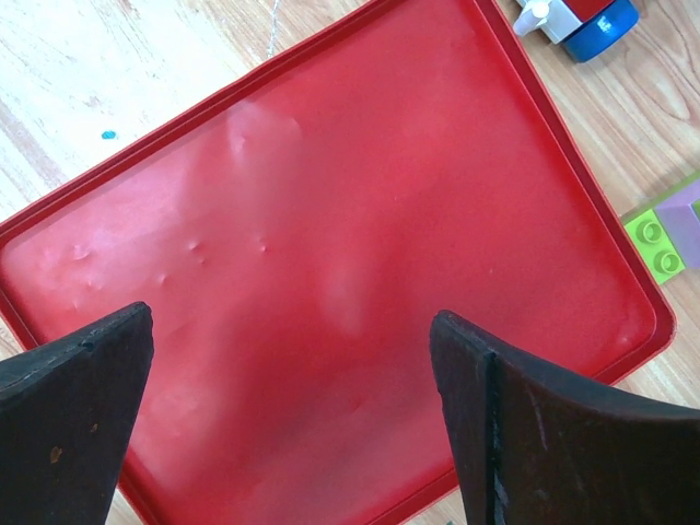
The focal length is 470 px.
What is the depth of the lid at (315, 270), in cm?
20.9
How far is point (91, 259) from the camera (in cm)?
20.3
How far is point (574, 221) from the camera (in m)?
0.214
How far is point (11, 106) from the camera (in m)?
0.200
